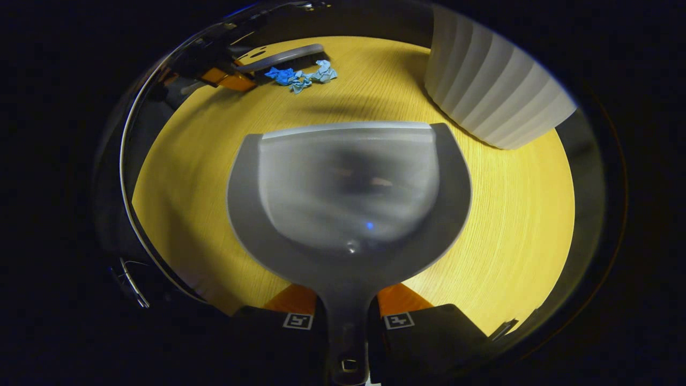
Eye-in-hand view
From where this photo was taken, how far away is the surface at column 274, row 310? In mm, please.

73

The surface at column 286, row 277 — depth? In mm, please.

107

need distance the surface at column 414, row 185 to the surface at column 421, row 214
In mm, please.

31

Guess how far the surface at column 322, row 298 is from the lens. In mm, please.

92

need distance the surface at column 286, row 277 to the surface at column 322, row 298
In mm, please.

33

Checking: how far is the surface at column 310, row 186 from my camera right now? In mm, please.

159

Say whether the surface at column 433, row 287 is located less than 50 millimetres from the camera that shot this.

no

